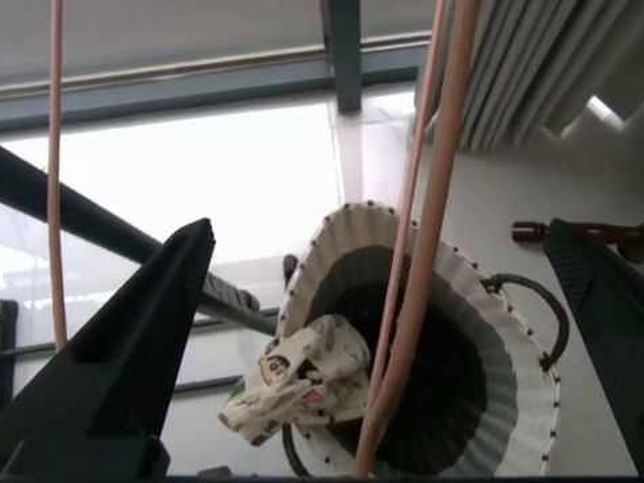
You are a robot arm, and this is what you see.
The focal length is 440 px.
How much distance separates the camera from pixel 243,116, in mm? Approx. 1242 millimetres
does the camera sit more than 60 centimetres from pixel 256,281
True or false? True
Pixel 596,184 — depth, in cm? Approx. 111.5 centimetres
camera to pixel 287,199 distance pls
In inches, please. Approx. 45.9 inches
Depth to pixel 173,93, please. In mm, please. Approx. 1213 millimetres
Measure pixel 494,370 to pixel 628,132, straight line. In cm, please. Approx. 84.2 centimetres
